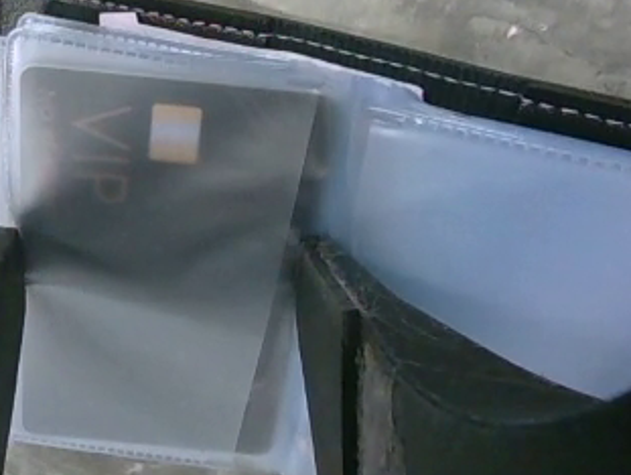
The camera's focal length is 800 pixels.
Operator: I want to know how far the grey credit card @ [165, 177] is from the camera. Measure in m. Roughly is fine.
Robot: 0.14 meters.
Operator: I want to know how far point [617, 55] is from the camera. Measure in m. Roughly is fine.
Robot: 0.12 meters.
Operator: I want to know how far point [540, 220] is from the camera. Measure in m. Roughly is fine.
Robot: 0.13 meters.
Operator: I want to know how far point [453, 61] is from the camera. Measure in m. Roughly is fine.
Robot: 0.13 meters.
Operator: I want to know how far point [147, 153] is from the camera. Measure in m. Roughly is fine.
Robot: 0.14 meters.
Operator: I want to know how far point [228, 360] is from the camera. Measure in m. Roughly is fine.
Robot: 0.16 meters.
